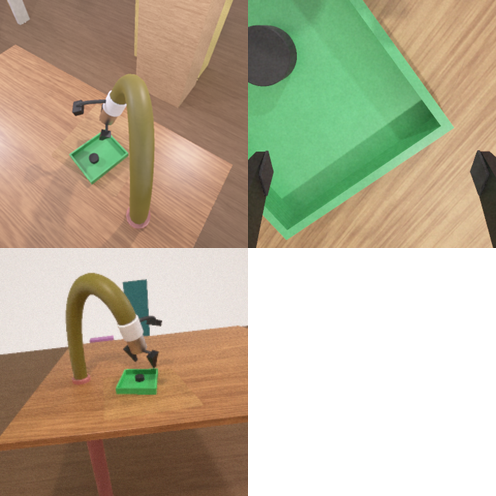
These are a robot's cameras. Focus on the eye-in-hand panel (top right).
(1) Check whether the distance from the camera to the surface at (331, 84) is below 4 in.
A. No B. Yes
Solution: A.
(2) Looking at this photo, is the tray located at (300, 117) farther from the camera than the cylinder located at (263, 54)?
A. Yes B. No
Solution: A.
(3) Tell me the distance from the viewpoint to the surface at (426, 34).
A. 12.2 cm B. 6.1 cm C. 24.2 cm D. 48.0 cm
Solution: C.
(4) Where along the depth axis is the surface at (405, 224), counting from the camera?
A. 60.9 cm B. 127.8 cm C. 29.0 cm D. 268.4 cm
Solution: C.
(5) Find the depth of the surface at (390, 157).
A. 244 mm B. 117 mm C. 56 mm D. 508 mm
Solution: A.
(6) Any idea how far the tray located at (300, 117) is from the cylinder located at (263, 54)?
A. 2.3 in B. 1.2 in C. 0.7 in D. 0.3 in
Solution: A.
